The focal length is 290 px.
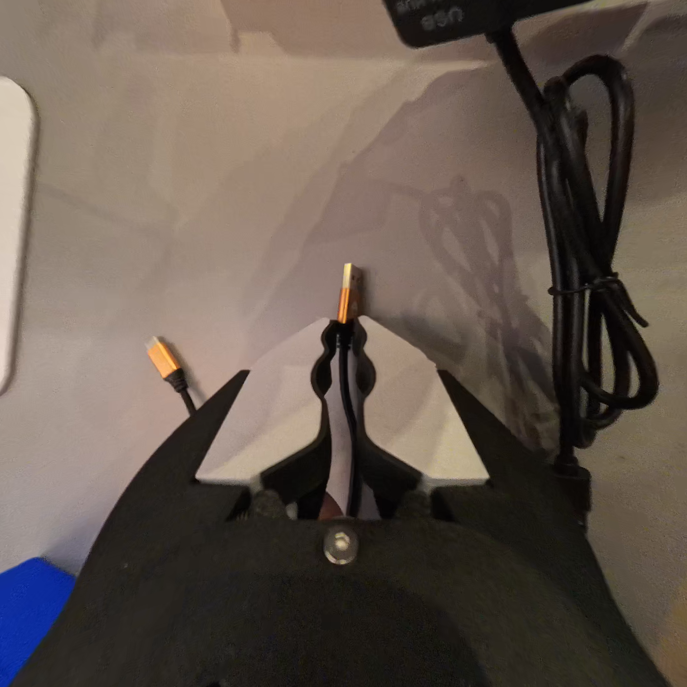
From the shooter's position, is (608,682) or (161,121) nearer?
(608,682)

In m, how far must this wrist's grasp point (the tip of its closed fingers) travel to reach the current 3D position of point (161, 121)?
0.170

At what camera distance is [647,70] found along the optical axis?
119 mm

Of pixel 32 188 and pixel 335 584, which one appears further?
pixel 32 188

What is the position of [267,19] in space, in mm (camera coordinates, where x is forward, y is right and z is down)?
(157, -41, -176)

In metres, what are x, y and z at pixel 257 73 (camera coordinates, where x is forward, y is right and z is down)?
(0.160, -0.047, -0.150)

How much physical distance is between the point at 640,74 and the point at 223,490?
214mm

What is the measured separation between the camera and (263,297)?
16.4 centimetres

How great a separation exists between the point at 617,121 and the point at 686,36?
8.9cm

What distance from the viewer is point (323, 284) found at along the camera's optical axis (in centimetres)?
15.5

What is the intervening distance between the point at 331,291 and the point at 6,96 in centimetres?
27.1

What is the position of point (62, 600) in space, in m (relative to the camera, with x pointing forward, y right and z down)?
(0.186, -0.181, 0.166)

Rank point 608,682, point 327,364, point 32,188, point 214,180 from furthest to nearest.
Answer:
point 32,188 → point 214,180 → point 327,364 → point 608,682

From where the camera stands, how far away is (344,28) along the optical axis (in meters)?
0.148

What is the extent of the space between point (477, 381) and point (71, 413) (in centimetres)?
26.5

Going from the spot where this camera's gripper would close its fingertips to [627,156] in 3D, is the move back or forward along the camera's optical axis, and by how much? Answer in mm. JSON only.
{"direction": "back", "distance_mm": 57}

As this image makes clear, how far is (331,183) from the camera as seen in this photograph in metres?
0.153

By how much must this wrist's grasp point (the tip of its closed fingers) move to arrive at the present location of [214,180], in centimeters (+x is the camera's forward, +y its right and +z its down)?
(2.6, -7.6, -8.5)

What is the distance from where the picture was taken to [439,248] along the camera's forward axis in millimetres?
141

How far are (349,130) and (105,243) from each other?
0.557 feet

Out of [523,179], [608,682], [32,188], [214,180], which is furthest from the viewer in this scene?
[32,188]

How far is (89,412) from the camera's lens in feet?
0.648

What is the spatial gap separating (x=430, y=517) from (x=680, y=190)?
6.56 inches

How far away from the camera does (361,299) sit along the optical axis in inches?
5.94

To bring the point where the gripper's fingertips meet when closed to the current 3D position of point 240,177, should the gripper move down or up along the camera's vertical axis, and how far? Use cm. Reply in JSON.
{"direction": "up", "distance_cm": 8.5}

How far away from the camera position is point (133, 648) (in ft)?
0.127

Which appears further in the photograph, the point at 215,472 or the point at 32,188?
the point at 32,188
